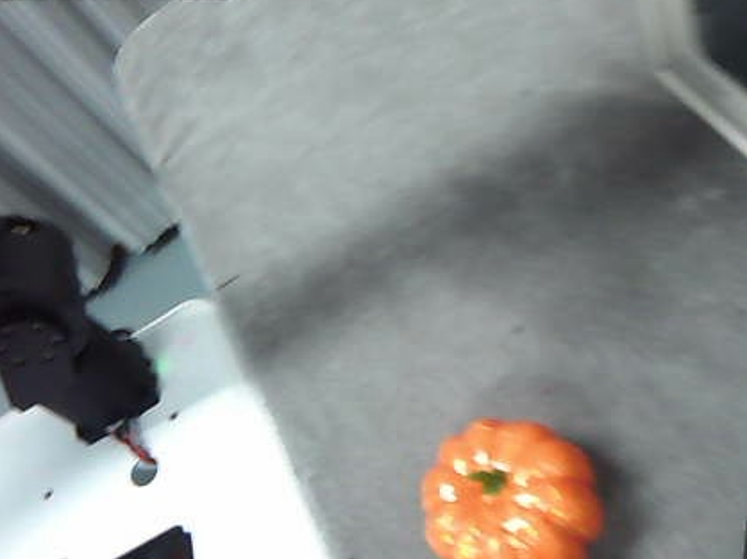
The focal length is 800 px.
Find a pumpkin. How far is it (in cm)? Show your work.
Pixel: (511, 506)
Edge pixels: (429, 469), (592, 543)
Span in the image = sqrt((592 - 429)^2 + (543 - 469)^2) = 179 px
True span ≈ 8.3 cm
Distance from the camera = focal length * true span / span in the image = 800 * 8.3 / 179 = 37.1 cm
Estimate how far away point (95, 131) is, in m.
1.480
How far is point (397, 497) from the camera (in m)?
0.437
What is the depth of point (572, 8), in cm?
56.4
